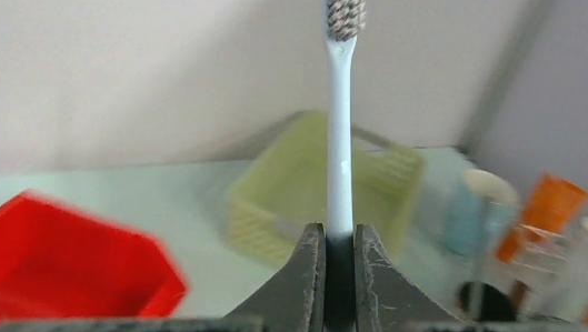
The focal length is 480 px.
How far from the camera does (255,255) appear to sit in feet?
1.954

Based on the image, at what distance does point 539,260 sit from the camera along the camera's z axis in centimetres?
61.1

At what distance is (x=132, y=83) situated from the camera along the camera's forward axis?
0.649m

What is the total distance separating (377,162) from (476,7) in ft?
1.124

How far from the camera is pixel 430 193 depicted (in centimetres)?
82.6

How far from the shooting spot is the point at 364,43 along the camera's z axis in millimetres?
771

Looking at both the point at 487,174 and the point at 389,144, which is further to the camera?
the point at 389,144

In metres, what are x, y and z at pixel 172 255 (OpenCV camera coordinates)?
(-0.140, 0.106, 0.580)

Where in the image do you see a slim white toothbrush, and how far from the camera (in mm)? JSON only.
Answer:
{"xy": [338, 108], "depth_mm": 133}

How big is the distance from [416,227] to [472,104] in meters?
0.391

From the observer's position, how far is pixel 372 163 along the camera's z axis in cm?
77.7

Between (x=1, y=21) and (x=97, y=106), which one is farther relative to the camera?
(x=97, y=106)

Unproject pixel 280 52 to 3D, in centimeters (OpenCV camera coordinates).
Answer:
(-1.7, -16.7, 71.5)

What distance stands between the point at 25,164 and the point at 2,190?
1.92 inches

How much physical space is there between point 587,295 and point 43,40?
0.668 metres

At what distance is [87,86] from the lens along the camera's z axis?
0.627 m

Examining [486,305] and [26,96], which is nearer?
[486,305]

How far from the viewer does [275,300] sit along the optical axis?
0.087 meters
